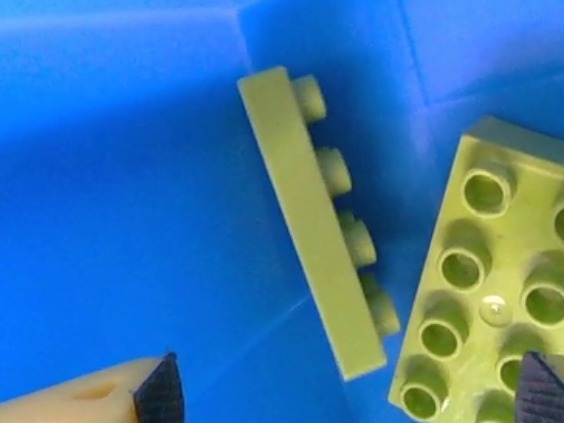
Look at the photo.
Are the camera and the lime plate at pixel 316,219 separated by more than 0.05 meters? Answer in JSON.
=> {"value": true}
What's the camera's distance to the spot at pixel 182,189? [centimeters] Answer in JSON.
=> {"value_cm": 12.5}
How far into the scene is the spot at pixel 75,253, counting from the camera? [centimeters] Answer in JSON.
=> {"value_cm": 10.5}
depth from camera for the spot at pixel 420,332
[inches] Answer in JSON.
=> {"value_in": 4.8}
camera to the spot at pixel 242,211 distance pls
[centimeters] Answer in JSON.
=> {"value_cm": 14.0}
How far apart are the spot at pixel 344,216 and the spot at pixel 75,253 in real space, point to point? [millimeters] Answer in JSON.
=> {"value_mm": 55}
